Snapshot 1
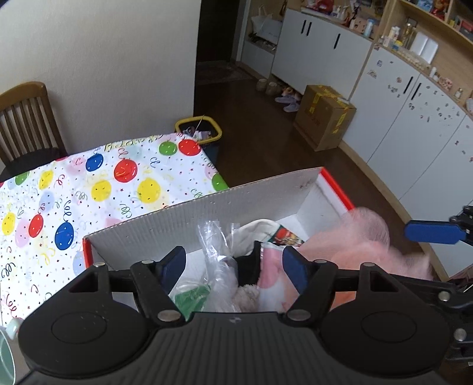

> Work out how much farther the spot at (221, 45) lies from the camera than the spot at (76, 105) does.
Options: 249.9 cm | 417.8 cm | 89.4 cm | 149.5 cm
149.5 cm
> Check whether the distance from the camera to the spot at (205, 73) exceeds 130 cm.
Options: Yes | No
Yes
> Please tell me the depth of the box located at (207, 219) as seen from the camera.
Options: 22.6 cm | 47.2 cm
22.6 cm
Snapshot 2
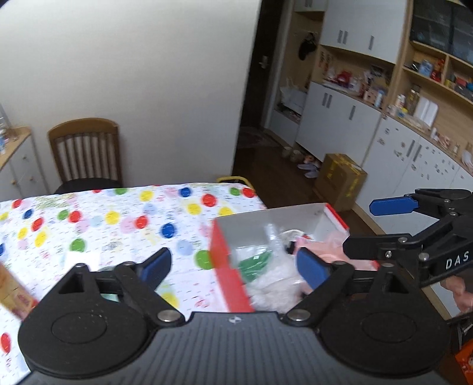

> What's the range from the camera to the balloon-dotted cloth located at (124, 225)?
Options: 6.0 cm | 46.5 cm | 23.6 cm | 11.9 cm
46.5 cm
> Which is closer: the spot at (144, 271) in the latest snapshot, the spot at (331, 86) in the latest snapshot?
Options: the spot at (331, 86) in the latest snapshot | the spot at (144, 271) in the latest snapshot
the spot at (144, 271) in the latest snapshot
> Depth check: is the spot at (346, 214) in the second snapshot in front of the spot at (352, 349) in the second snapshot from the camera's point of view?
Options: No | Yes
No
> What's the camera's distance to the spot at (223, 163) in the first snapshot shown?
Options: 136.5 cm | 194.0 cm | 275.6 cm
136.5 cm
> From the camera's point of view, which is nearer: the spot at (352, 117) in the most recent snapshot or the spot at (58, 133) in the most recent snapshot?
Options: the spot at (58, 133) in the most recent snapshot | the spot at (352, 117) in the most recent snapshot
the spot at (58, 133) in the most recent snapshot
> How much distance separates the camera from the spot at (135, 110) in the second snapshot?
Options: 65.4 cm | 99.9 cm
99.9 cm
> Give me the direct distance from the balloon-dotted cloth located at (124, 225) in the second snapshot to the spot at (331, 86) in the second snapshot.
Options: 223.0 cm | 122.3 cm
223.0 cm
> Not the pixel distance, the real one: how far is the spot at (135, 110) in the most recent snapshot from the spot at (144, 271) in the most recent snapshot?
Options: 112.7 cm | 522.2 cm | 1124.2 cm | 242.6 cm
112.7 cm
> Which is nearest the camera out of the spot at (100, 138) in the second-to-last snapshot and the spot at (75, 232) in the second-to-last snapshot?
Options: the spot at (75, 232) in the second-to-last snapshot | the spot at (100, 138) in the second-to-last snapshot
the spot at (75, 232) in the second-to-last snapshot
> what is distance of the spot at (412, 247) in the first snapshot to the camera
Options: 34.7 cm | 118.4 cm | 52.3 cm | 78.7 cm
118.4 cm
